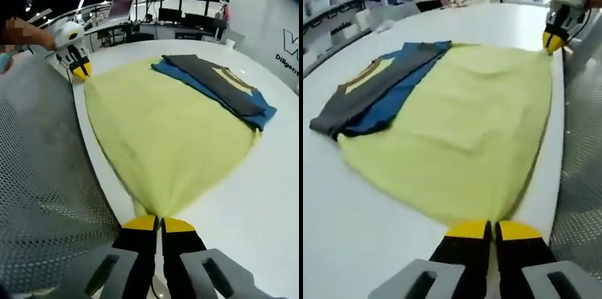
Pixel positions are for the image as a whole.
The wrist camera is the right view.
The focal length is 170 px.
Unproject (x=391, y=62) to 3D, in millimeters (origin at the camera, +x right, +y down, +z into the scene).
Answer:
(-156, -198, 359)

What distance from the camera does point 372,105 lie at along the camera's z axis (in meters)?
0.245

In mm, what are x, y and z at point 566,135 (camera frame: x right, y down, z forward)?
(126, -15, 163)

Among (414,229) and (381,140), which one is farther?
(381,140)

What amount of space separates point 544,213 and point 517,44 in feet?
1.281

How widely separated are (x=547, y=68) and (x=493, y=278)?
315 mm

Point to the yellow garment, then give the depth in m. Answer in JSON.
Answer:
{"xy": [467, 132], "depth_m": 0.183}

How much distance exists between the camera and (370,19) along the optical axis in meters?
1.502

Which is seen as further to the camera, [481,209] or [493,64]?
[493,64]

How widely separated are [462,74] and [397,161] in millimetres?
178

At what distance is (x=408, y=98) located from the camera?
0.247 m

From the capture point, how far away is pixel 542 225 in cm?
11.3

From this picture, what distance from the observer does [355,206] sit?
15.2 centimetres

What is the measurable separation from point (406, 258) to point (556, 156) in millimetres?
165

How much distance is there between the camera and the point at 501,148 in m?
0.161

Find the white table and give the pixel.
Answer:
[320,224]

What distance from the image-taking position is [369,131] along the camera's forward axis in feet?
0.690

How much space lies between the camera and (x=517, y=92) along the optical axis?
0.214m

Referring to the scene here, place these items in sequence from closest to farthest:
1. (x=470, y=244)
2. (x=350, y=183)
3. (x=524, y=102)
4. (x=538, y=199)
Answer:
(x=470, y=244)
(x=538, y=199)
(x=350, y=183)
(x=524, y=102)
